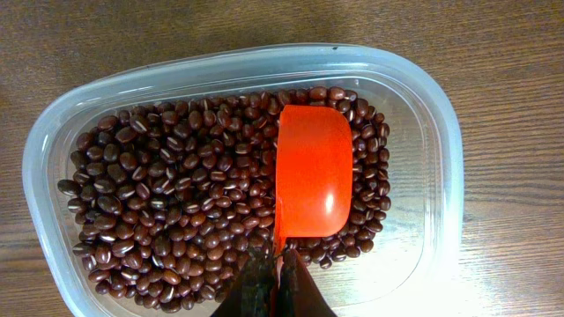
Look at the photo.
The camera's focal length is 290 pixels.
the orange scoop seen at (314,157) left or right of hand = right
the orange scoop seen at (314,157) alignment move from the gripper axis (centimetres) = right by 1.3 / up by 2.6
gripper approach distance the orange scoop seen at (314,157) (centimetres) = 2.7
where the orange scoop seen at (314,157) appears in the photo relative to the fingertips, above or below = above
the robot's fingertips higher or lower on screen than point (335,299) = higher
